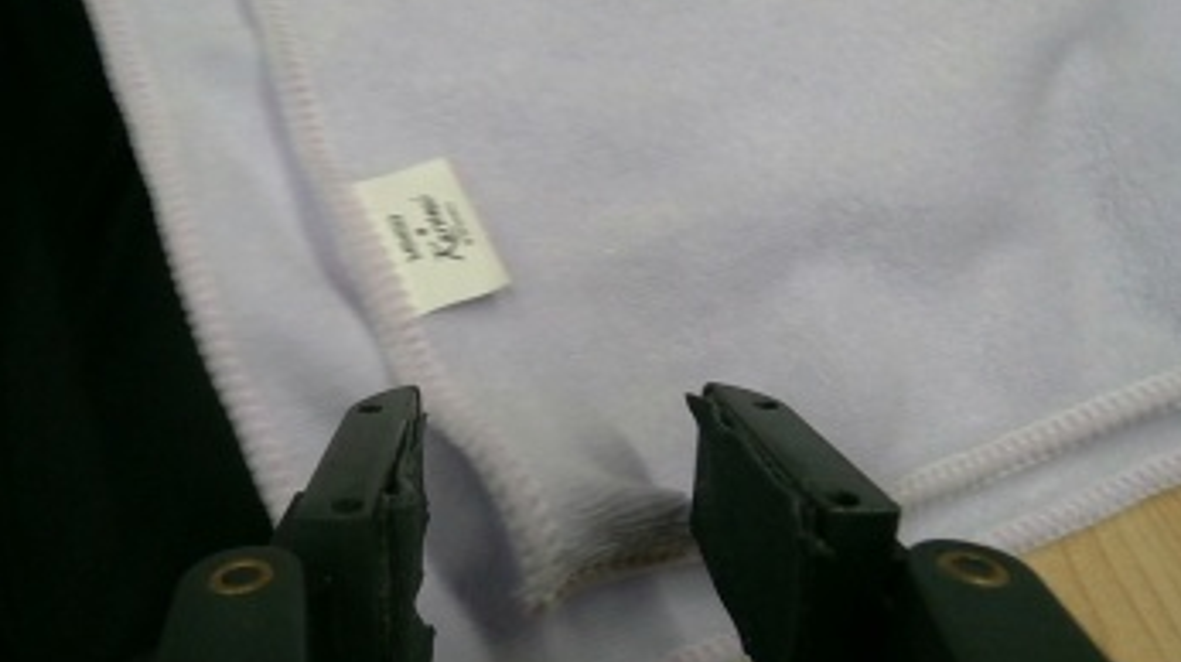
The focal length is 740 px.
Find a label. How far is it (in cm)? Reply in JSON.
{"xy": [431, 237], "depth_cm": 16.3}
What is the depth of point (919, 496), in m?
0.152
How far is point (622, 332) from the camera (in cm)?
16.1
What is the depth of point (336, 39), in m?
0.175
